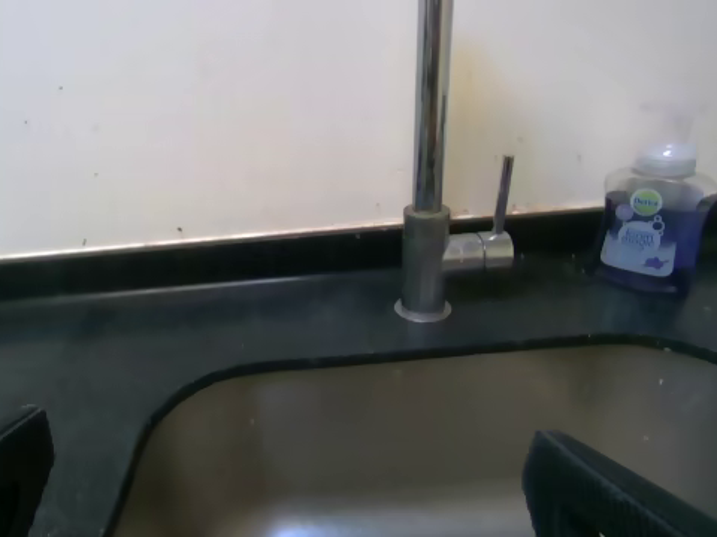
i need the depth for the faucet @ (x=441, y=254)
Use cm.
Roughly 39.5 centimetres.
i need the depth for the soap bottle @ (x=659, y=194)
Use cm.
Roughly 40.4 centimetres.
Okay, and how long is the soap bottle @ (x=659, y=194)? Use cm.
Roughly 12.5 centimetres.
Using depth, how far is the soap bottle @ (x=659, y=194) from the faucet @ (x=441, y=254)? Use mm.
Roughly 192 millimetres.
